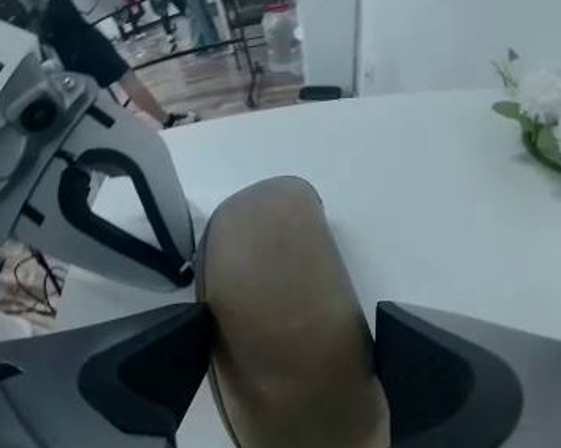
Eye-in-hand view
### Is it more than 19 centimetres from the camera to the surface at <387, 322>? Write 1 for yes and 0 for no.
0

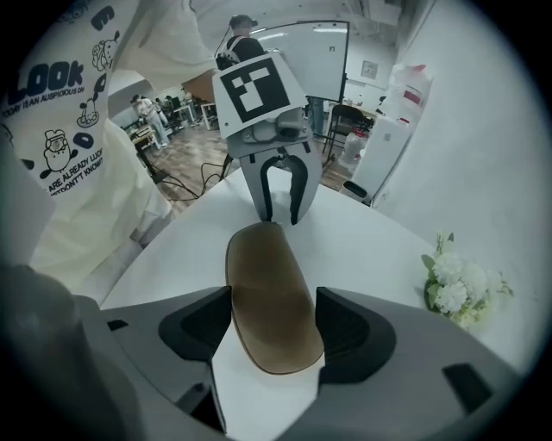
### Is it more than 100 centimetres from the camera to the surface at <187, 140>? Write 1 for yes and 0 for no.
1

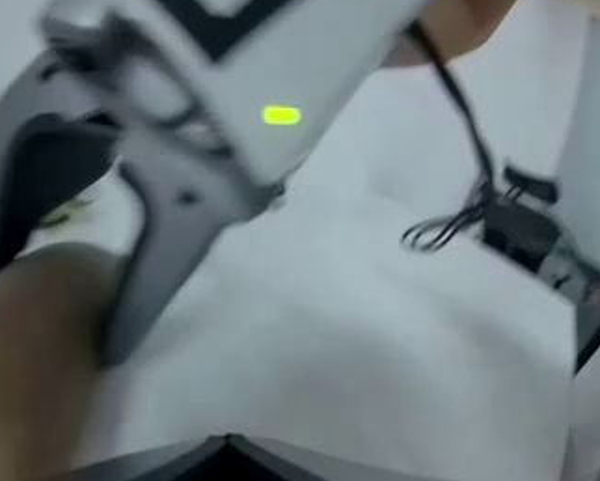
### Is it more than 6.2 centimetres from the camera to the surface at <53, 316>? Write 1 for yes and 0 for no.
1

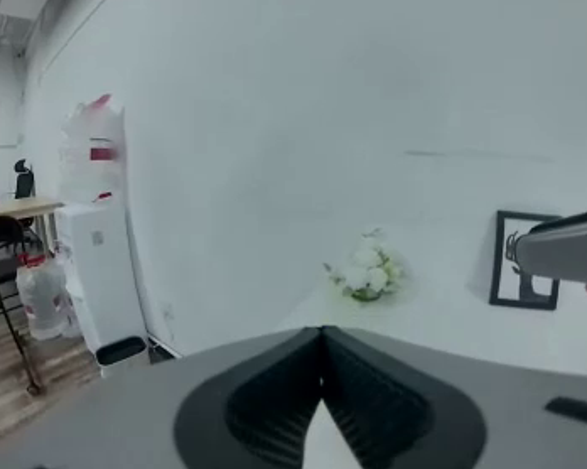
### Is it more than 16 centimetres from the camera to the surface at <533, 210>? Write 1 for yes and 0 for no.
1

